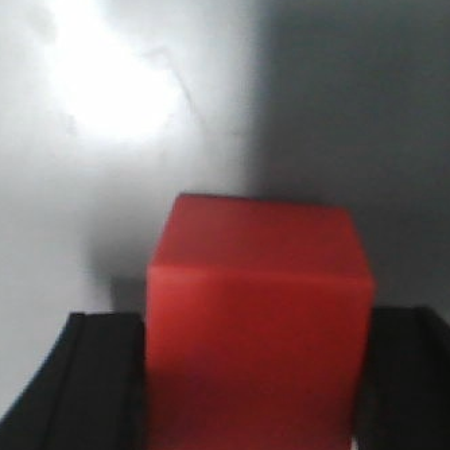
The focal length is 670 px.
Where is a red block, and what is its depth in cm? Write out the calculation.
Location: (263, 286)
Edge pixels: (147, 323), (365, 338)
Apparent size = √((365 - 147)² + (338 - 323)²) = 219 px
Actual size ≈ 3.3 cm
Depth = focal length × actual size / apparent size = 670 × 3.3 / 219 = 10.1 cm
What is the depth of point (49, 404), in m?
0.09
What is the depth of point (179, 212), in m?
0.12
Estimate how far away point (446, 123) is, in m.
0.14
